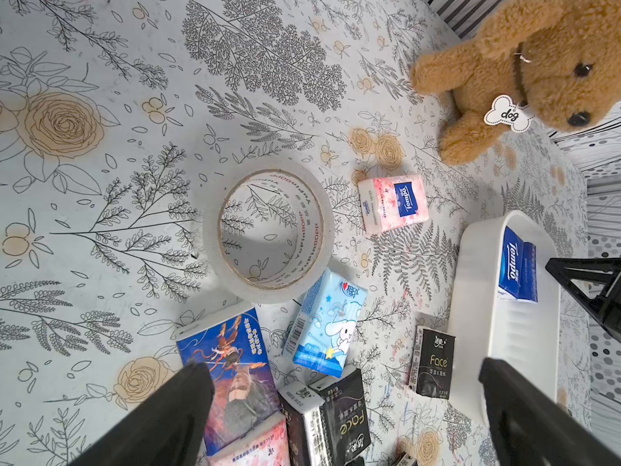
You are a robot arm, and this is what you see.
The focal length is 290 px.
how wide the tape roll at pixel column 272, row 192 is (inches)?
3.8 in

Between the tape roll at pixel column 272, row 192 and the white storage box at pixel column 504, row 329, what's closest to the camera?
the tape roll

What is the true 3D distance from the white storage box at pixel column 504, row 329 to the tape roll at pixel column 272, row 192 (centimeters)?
39.2 cm

